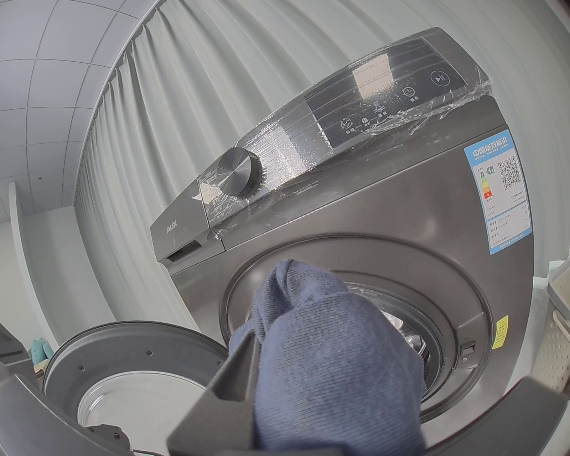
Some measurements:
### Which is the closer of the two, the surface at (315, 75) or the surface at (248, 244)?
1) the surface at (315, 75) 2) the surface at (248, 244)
2) the surface at (248, 244)

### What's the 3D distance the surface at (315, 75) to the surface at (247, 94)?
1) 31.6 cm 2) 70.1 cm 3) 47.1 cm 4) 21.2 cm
1) 31.6 cm

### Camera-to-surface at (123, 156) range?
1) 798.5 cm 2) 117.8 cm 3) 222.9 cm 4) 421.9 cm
2) 117.8 cm

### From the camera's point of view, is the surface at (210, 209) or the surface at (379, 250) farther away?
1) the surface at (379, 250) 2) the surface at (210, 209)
2) the surface at (210, 209)

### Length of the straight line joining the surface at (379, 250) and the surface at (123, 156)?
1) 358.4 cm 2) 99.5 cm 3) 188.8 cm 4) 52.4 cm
3) 188.8 cm

